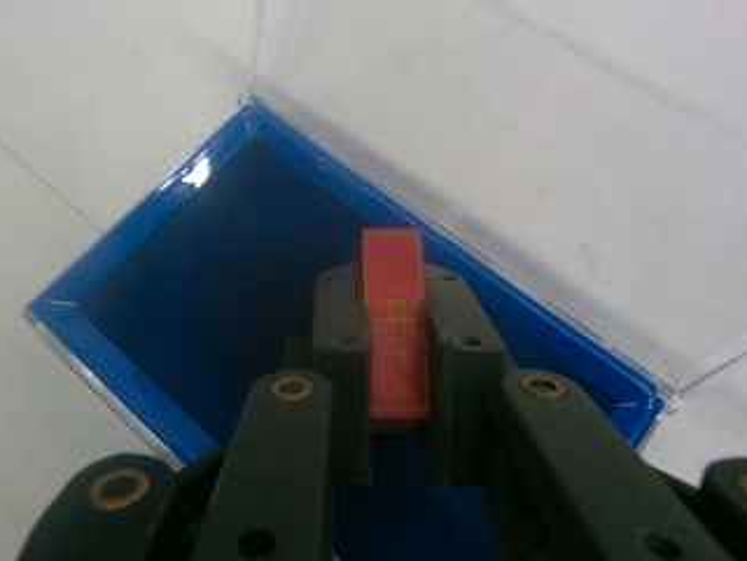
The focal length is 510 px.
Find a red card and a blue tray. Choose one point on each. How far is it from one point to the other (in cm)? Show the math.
Red card: pixel (391, 246), depth ≈ 9.5 cm
Blue tray: pixel (171, 314), depth ≈ 12.6 cm
Offset in the image plane ≈ 5.4 cm
Depth offset = 12.6 - 9.5 = 3.1 cm
Total distance = sqrt(offset in the image plane^2 + depth offset^2) = sqrt(5.4^2 + 3.1^2) = 6.2 cm
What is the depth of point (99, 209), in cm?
15.4
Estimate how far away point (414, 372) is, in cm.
8.7
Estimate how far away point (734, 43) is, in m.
0.17
